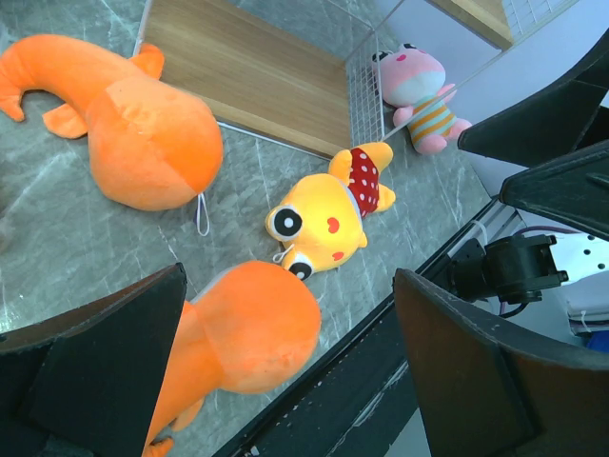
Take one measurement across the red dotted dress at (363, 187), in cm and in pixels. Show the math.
Physical span: about 8.4 cm
Edges: (363, 151), (363, 217)
Span in the image = 217 - 151 = 66 px
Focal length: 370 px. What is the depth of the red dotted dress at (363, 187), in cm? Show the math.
Depth = focal length * physical span / span in the image = 370 * 8.4 / 66 = 47.1 cm
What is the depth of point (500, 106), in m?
0.697
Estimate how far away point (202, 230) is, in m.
0.396
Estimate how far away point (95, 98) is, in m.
0.308
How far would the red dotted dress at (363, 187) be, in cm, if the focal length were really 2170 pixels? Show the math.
Depth = focal length * physical span / span in the image = 2170 * 8.4 / 66 = 276.2 cm
